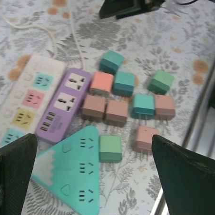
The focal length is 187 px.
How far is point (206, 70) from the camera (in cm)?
44.2
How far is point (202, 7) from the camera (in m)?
0.533
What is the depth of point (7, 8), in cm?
48.7
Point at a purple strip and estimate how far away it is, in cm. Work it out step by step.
Pixel: (60, 112)
Endpoints: (52, 98), (76, 111)
Span in pixels = sqrt((76 - 52)^2 + (111 - 98)^2) = 27 px
True span ≈ 5.3 cm
Depth = focal length * true span / span in pixels = 187 * 5.3 / 27 = 36.7 cm
